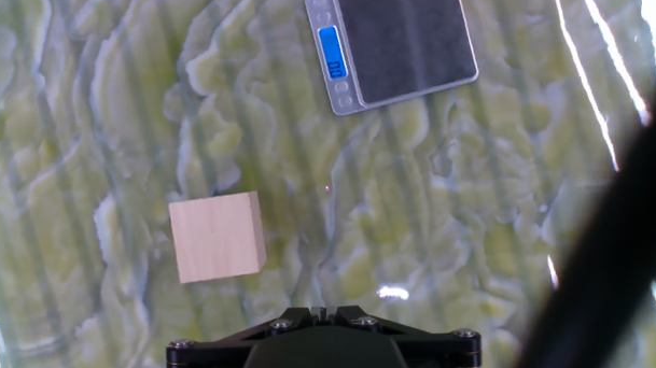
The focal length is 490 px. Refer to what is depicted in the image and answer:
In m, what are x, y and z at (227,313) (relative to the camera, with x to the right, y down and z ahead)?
(-0.087, 0.113, 0.421)

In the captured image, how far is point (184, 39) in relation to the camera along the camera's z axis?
0.419 metres

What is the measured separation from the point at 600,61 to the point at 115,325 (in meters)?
0.480

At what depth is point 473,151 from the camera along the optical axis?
1.398 ft

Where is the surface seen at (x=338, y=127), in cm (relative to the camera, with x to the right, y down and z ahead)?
(0.9, -4.9, 42.3)

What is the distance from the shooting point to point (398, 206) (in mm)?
425

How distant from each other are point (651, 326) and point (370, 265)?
0.258m

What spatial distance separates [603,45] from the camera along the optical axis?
429mm

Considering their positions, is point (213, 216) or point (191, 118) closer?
point (213, 216)

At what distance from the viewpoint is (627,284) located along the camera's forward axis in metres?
0.431

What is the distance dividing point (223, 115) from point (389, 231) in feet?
0.577

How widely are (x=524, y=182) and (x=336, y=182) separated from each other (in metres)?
0.164

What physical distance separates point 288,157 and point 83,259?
0.643 feet

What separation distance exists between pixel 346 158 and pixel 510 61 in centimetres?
16.5

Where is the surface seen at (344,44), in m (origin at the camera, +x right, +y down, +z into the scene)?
(0.014, -0.117, 0.411)

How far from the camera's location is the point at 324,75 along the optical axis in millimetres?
414

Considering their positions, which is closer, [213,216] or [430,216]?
[213,216]

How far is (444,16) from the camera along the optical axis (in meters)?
0.410

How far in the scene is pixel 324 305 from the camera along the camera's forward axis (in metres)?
0.423

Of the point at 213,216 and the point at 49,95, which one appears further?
the point at 49,95

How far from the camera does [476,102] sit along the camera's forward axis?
1.397 feet
